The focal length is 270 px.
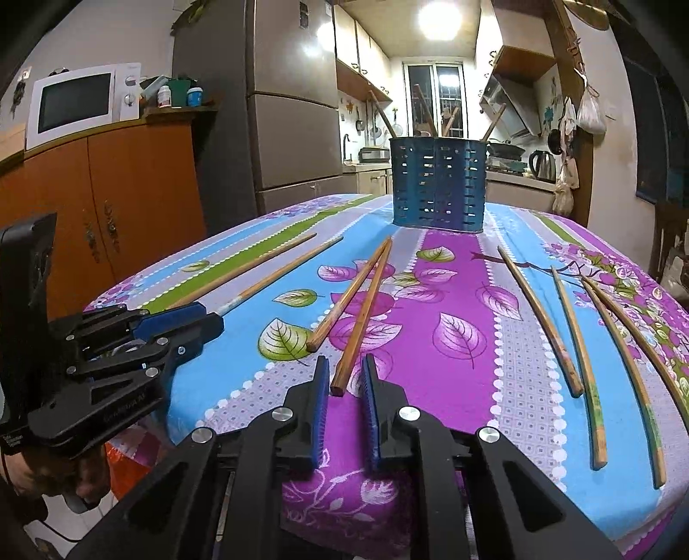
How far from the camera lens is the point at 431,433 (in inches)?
2.45

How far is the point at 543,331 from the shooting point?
14.3cm

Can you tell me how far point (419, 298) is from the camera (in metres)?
0.196

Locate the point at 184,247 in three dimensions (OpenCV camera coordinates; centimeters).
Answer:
(-57.1, -16.6, 82.0)

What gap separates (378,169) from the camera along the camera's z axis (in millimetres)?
1946

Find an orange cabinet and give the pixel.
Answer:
(103, 206)

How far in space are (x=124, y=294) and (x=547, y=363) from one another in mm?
419

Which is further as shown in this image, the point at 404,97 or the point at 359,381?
the point at 404,97

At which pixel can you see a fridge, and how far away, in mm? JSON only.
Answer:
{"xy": [293, 107], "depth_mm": 804}

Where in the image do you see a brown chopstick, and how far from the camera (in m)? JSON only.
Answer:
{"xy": [364, 318], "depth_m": 0.171}

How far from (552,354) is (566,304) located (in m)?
0.072

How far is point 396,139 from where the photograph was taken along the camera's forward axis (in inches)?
13.58

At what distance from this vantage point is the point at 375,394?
3.48 inches

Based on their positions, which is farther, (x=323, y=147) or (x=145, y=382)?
(x=323, y=147)

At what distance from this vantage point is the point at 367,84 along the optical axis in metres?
2.014

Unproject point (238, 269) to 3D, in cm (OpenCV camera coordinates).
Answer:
(-11.5, -2.6, 27.6)

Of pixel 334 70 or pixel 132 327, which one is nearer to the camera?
pixel 132 327

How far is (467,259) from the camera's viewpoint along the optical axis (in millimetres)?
262

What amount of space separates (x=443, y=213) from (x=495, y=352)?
28.1cm

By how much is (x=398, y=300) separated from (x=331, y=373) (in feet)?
0.284
